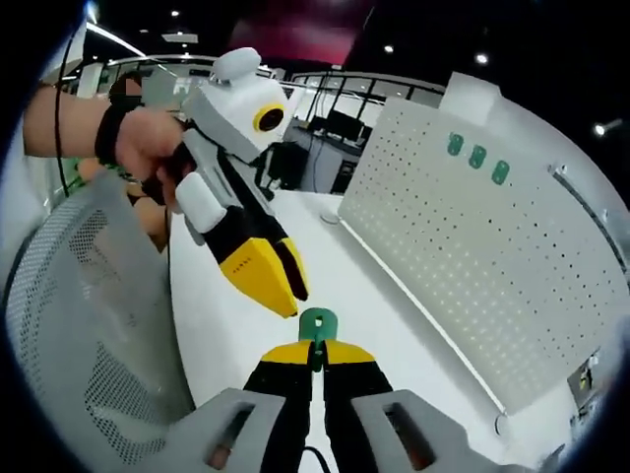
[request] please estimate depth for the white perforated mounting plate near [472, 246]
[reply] 29.6 cm.
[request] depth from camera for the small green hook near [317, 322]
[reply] 12.9 cm from the camera.
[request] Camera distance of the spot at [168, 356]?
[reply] Its depth is about 16.9 cm.
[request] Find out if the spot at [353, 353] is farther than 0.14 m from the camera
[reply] Nope
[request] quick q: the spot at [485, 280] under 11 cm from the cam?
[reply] Nope
